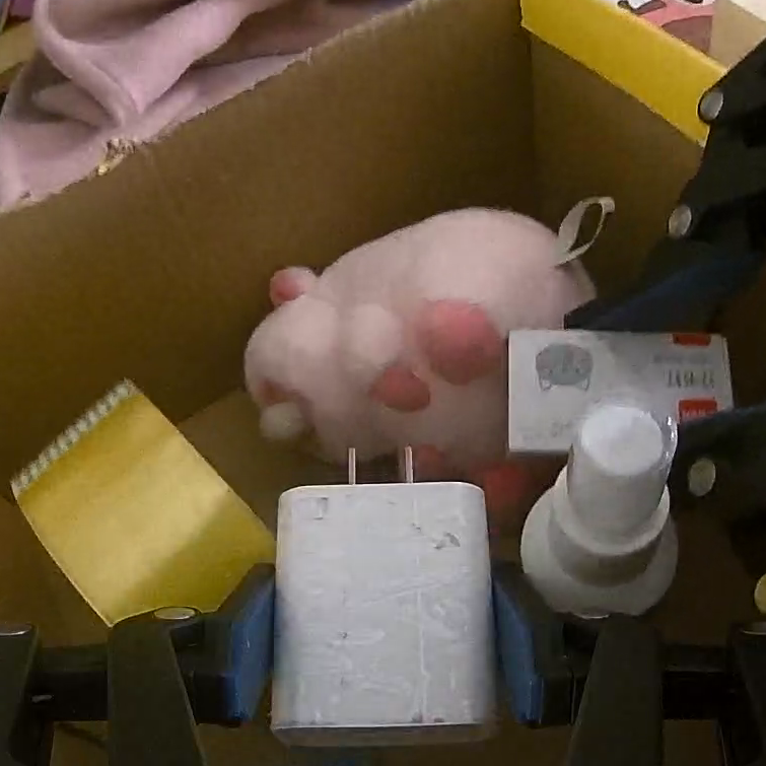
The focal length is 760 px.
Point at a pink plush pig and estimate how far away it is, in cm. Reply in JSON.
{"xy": [385, 353], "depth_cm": 19.4}
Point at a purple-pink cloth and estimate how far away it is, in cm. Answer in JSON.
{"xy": [147, 42], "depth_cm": 33.8}
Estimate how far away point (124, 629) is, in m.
0.095
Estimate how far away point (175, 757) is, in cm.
6.7
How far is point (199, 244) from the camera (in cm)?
21.7
